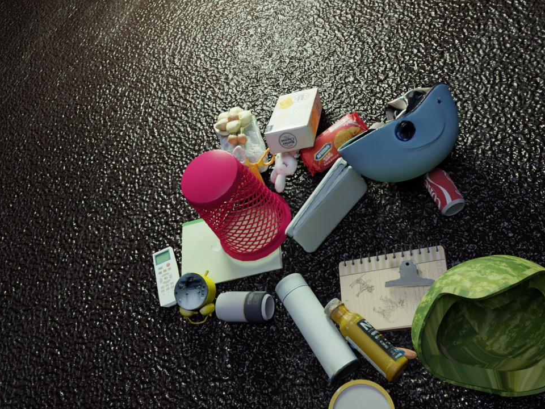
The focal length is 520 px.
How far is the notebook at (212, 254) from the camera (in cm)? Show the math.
Opposite edges: (181, 240), (282, 267)
Physical span parallel to the image plane: about 24.7 cm
Apparent span = sqrt((282 - 181)^2 + (267 - 240)^2) = 105 px
Depth = focal length * physical span / apparent span = 520 * 24.7 / 105 = 122.3 cm
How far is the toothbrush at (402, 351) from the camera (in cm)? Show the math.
Opposite edges: (353, 348), (417, 354)
Physical span parallel to the image plane: about 12.5 cm
Apparent span = sqrt((417 - 353)^2 + (354 - 348)^2) = 64 px
Depth = focal length * physical span / apparent span = 520 * 12.5 / 64 = 101.6 cm
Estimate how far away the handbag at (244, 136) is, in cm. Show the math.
Opposite edges: (232, 107), (252, 163)
Physical span parallel to the image plane: about 14.5 cm
Apparent span = sqrt((252 - 232)^2 + (163 - 107)^2) = 59 px
Depth = focal length * physical span / apparent span = 520 * 14.5 / 59 = 127.8 cm
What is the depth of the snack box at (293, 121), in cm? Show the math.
Opposite edges: (294, 92), (293, 150)
Physical span parallel to the image plane: about 13.9 cm
Apparent span = sqrt((294 - 293)^2 + (150 - 92)^2) = 58 px
Depth = focal length * physical span / apparent span = 520 * 13.9 / 58 = 124.6 cm
